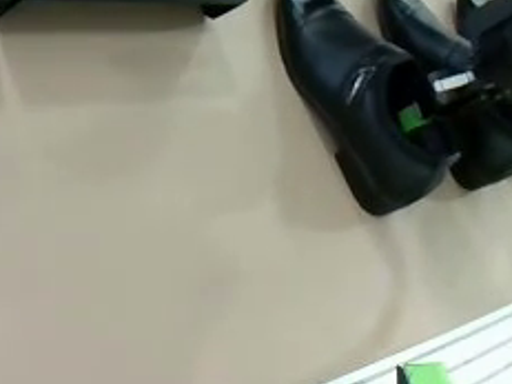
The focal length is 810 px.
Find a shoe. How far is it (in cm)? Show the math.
Pixel: (362, 85)
Edges: (314, 108), (409, 56)
Apparent size = sqrt((409 - 314)^2 + (108 - 56)^2) = 108 px
Actual size: about 10.5 cm
Depth = focal length * actual size / apparent size = 810 * 10.5 / 108 = 78.8 cm
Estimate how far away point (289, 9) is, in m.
0.796
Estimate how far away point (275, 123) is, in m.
0.746
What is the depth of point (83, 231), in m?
0.600
